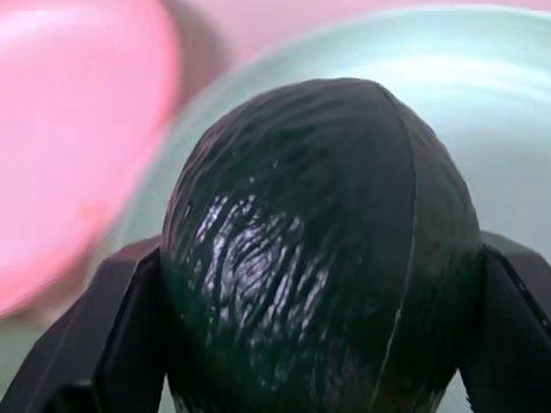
Compute the depth of point [480, 391] in camera coordinates.
A. 3.4 centimetres
B. 5.2 centimetres
C. 8.1 centimetres
C
Check whether the distance from the camera to point [10, 293] is below 7.1 centimetres.
A. No
B. Yes
A
Could you tell me how far apart point [29, 297] and point [411, 394] really are?
A. 22.4 centimetres
B. 14.5 centimetres
B
How far is point [480, 391] located from point [280, 303]?
A. 6.1 centimetres
B. 4.3 centimetres
B
What's farther from the viewpoint: point [280, 303] or point [29, 297]?
A. point [29, 297]
B. point [280, 303]
A
Is it point [411, 394] or point [534, 62] that's closer to the camera?
A. point [411, 394]
B. point [534, 62]
A
